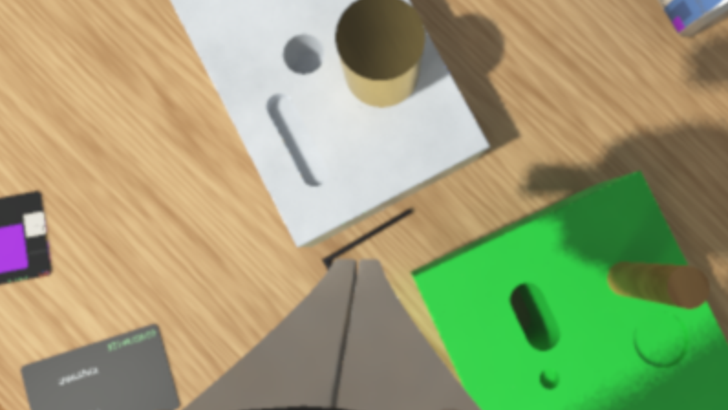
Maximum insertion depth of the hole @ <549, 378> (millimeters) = 6
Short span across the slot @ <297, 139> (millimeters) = 15
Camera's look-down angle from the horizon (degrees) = 83
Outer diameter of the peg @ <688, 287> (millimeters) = 17
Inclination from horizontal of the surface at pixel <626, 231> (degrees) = 0
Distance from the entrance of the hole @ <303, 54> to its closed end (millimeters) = 23
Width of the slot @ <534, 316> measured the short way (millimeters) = 18
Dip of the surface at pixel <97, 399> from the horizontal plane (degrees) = 0
